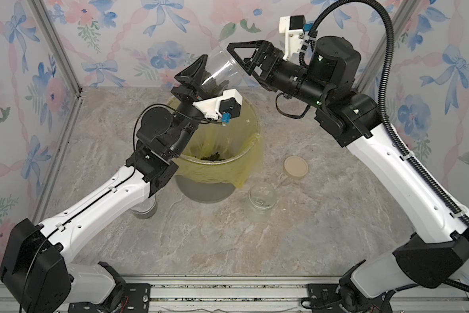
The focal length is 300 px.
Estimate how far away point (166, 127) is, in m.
0.502
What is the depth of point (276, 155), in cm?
103.9
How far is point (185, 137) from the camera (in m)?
0.587
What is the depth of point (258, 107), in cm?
118.2
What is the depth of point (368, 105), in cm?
48.4
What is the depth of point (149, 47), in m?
1.116
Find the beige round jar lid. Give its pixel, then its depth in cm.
(296, 166), 99.4 cm
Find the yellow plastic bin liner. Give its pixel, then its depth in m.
(221, 154), 0.968 m
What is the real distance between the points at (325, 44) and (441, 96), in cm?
60.8
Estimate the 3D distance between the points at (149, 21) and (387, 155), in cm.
84.8
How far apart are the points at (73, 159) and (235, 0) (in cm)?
77.2
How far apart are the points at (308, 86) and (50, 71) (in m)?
0.938
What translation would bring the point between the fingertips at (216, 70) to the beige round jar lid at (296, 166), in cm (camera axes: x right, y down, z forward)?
28.4, 26.4, 35.2
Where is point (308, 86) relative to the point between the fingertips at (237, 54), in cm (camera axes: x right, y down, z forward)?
11.4, 7.8, -9.7
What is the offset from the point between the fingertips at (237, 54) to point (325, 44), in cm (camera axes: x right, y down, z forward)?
12.1, 1.7, -15.1
